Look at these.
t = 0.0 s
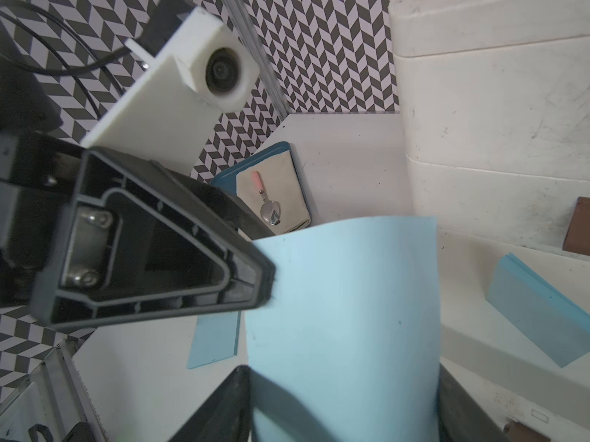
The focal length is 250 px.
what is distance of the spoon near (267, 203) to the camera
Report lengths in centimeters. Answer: 48.7 cm.
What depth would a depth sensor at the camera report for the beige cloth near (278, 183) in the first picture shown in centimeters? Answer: 51.8 cm.
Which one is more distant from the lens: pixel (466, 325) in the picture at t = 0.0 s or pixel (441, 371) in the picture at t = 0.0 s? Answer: Pixel (466, 325) in the picture at t = 0.0 s.
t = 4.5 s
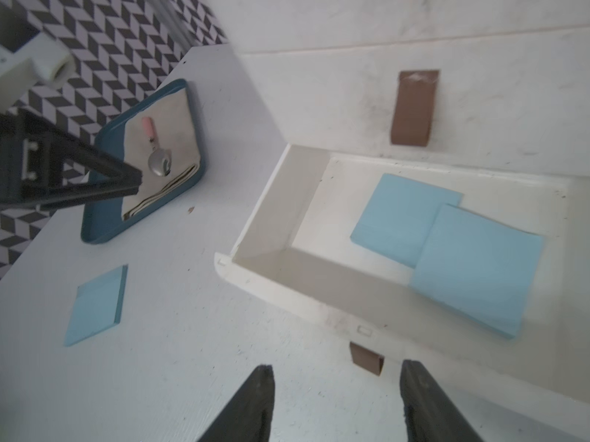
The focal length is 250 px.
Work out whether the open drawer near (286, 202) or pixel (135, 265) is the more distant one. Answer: Pixel (135, 265).
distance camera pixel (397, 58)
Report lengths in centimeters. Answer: 12.1 cm.
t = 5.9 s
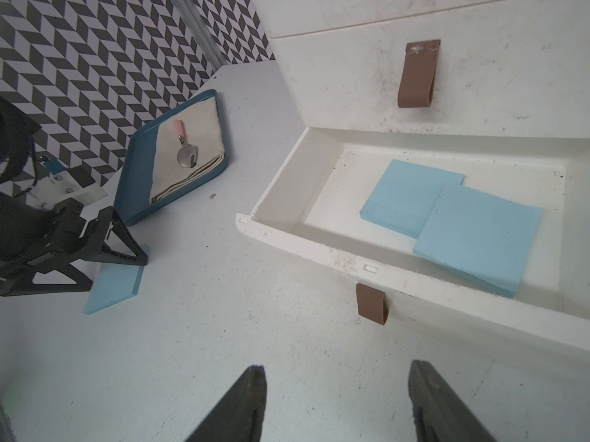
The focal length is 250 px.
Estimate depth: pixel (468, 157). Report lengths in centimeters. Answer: 23.0 cm.
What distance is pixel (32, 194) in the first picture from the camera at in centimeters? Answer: 10.9 cm.
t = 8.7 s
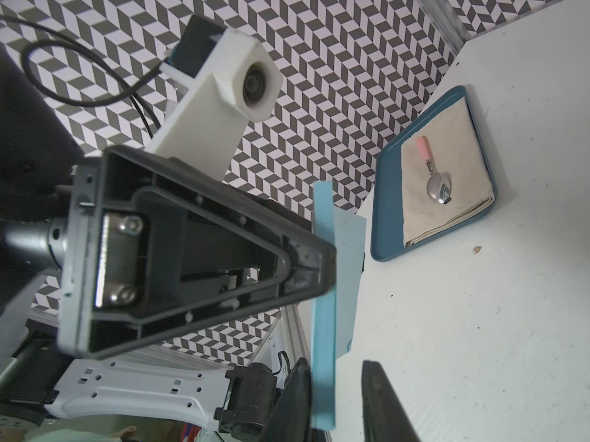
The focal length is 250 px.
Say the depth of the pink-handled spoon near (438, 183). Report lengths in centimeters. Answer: 36.3 cm.
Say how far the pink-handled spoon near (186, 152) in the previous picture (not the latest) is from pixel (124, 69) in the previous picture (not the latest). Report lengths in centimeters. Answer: 29.9 cm.
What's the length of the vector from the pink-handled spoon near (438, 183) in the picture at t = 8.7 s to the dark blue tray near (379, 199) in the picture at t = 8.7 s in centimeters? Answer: 14.8 cm.
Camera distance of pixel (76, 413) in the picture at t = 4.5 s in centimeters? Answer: 28.1 cm.
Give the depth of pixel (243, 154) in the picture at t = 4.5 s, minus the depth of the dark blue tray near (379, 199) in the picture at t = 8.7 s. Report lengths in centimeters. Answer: -13.0 cm.
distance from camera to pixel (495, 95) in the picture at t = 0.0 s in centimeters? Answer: 13.4 cm.
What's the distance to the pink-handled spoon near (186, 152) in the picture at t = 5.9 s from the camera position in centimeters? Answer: 46.5 cm.
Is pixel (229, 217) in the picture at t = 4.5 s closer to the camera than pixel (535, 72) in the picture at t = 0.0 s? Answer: No.
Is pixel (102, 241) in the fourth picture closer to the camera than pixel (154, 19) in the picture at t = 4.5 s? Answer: Yes.
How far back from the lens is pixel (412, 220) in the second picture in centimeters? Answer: 21.2 cm.
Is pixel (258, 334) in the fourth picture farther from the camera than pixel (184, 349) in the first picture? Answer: Yes.
